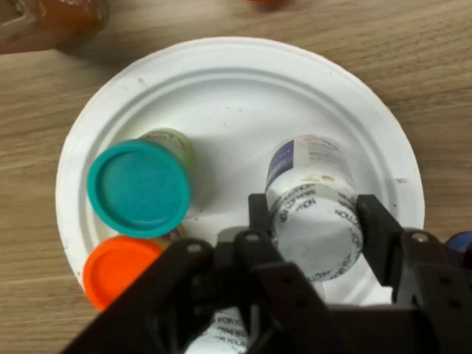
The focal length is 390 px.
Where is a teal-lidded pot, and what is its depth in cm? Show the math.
Location: (139, 187)
Opposite edges: (90, 204), (187, 174)
Apparent size = √((187 - 90)² + (204 - 174)²) = 102 px
Actual size ≈ 5.1 cm
Distance = focal length × actual size / apparent size = 390 × 5.1 / 102 = 19.5 cm
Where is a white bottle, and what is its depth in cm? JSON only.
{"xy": [315, 206], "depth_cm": 15.3}
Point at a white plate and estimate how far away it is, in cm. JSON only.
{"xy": [231, 106], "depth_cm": 22.4}
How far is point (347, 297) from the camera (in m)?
0.261
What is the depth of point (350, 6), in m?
0.205
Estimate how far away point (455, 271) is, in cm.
10.0
